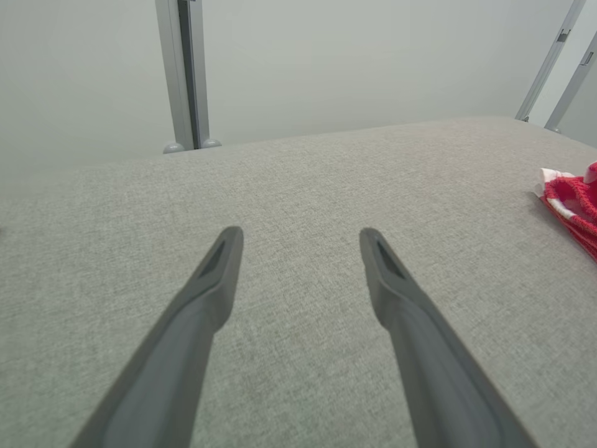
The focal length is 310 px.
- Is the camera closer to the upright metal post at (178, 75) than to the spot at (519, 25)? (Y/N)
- Y
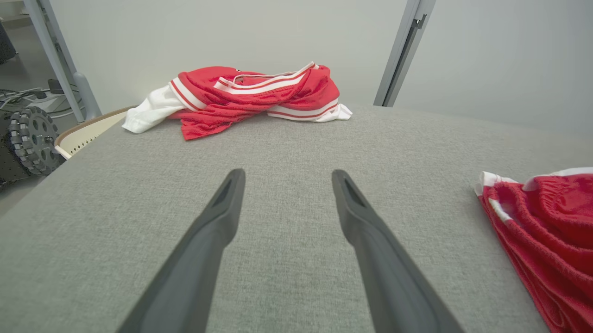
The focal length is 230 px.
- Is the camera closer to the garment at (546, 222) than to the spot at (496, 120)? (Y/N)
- Y
